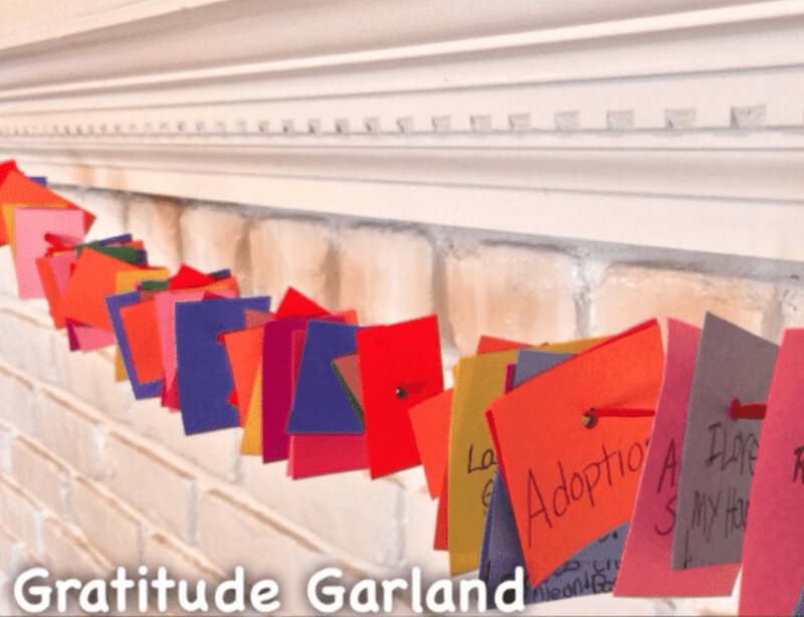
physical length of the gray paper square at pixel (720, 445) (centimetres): 7.8
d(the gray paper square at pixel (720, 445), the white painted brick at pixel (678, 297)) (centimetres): 8.7
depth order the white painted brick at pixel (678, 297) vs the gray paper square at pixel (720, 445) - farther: white painted brick
